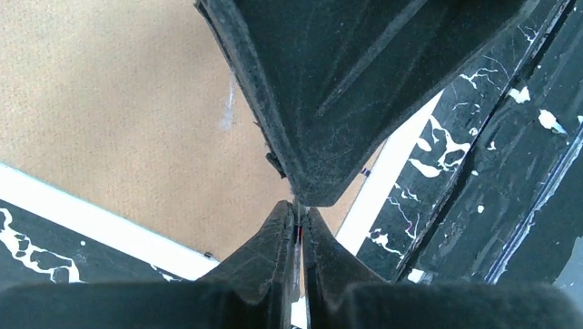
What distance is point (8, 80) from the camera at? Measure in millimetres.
About 233 millimetres.
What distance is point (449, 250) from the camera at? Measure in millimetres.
About 307 millimetres.
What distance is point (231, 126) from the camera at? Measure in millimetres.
About 252 millimetres.
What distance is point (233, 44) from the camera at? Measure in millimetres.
About 67 millimetres.
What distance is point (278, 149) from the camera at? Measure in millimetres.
About 94 millimetres.
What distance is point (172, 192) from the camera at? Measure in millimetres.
About 252 millimetres.
